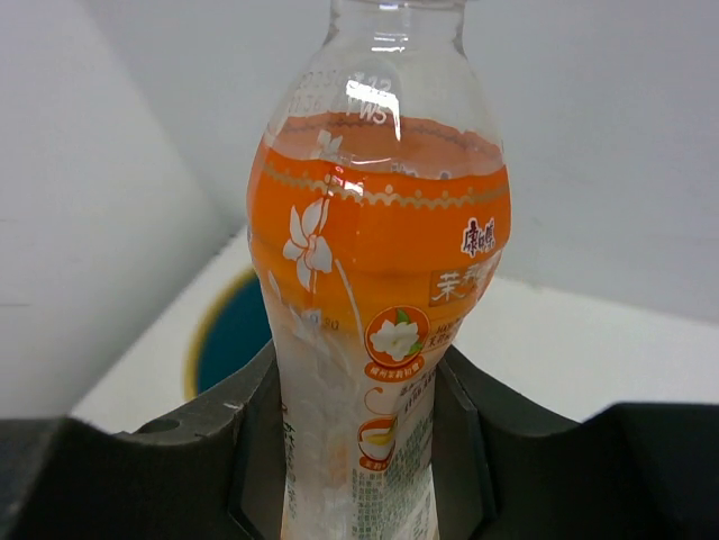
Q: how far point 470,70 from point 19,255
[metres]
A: 0.769 metres
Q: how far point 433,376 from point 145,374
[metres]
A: 0.806 metres
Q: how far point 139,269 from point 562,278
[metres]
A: 0.811 metres
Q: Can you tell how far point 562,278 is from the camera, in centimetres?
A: 65.3 centimetres
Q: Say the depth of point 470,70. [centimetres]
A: 49.9 centimetres
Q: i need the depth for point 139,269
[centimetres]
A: 92.1 centimetres
